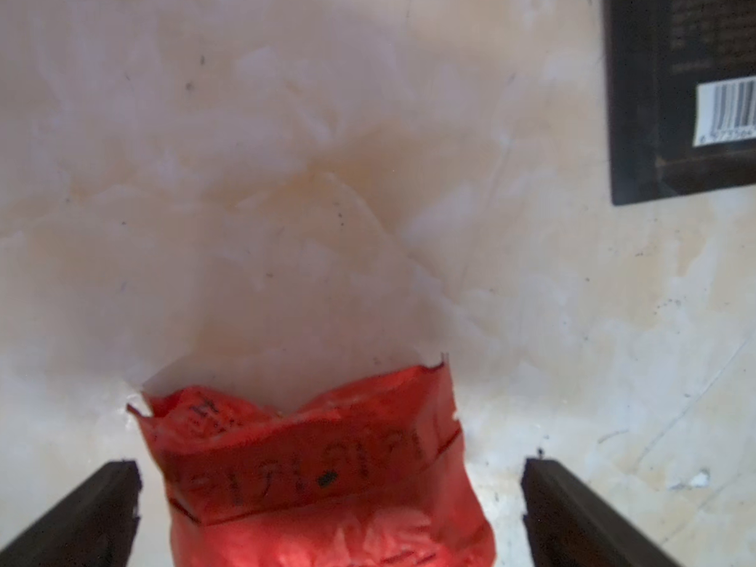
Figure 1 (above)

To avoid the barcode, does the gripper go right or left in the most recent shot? left
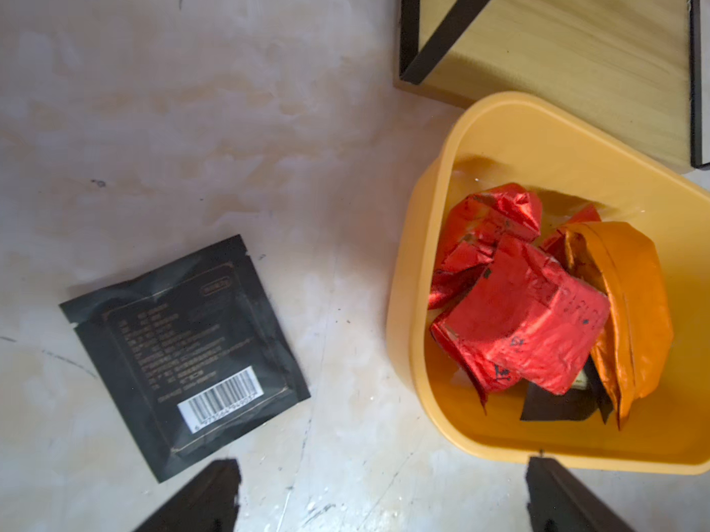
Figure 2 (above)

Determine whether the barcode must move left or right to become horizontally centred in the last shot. right
